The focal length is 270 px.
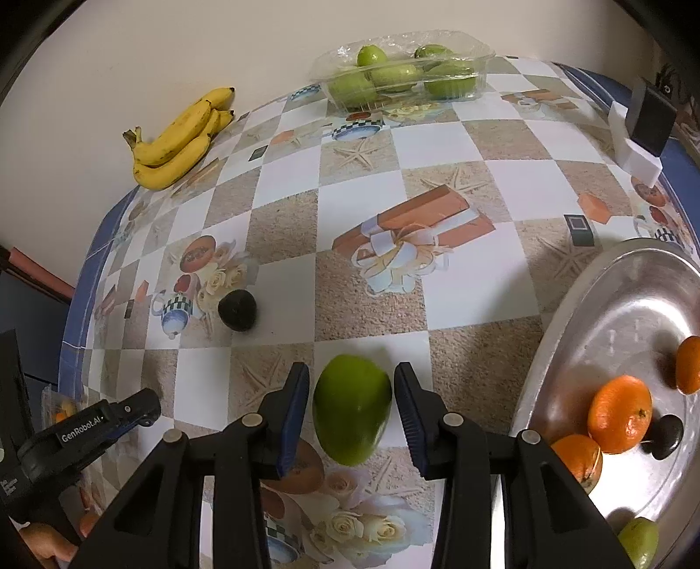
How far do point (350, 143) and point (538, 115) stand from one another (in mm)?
196

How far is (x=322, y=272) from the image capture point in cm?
17.3

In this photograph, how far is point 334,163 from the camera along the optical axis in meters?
0.21

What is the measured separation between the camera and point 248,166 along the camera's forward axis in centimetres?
25.3

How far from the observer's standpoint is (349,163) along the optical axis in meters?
0.20

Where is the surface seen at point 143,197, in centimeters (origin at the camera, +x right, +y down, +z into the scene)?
(-38.7, -19.6, 36.9)

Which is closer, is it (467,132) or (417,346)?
(417,346)

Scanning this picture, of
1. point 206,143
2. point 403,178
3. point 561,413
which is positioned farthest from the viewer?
point 206,143

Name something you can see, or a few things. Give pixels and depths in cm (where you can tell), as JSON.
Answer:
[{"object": "round metal tray", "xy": [613, 306]}, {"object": "large smooth green fruit", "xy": [352, 414], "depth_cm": 10.4}]

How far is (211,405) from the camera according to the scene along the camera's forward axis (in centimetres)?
16.6

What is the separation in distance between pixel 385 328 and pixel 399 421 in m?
0.05

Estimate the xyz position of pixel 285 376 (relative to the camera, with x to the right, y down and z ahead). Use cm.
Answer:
(-3.9, 4.6, 15.6)

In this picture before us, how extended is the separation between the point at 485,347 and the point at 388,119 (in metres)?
0.22

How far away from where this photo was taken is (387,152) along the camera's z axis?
194mm

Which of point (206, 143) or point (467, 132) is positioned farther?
point (206, 143)

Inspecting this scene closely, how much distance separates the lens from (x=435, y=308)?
142mm

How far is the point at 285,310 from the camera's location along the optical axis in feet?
0.56

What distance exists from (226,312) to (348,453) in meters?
0.12
